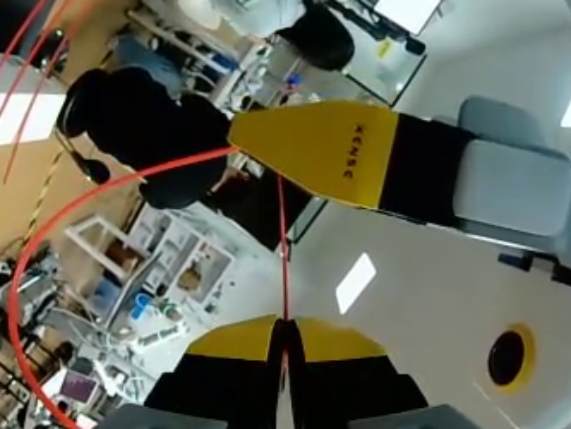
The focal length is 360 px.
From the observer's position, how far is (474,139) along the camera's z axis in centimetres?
8.1

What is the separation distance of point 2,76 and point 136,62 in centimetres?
164.5

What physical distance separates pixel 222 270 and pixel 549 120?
13.673 ft

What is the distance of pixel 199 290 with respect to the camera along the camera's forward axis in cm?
491.6

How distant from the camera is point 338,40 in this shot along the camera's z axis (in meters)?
1.196

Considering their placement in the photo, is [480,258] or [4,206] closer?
[4,206]

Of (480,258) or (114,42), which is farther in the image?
(480,258)

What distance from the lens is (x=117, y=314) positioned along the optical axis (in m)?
2.857

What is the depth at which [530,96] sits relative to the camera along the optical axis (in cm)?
251.9

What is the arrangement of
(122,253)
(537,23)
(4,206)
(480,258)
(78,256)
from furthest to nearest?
(122,253) > (78,256) > (537,23) > (480,258) > (4,206)

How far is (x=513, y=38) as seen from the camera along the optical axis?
10.402 feet

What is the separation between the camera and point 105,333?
2.484 metres

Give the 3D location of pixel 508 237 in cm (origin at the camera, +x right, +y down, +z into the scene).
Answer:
(5.7, 0.8, 8.0)

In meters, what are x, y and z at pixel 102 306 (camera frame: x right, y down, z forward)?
(-2.800, 1.500, 4.968)

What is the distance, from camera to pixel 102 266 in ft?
14.901

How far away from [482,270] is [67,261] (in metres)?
3.620

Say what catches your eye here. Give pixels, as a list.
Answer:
- tape (282, 241)

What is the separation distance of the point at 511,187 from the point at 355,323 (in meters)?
3.413
